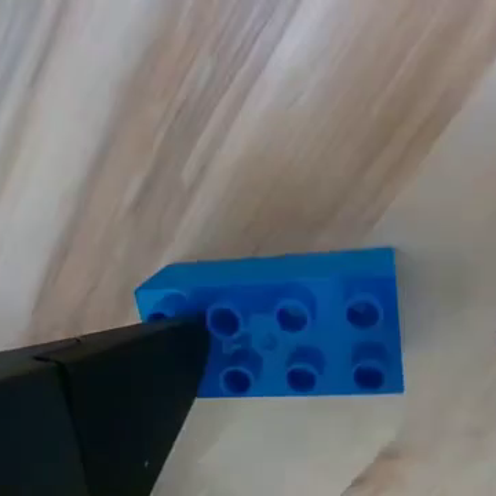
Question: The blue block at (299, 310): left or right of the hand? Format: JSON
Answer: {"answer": "left"}

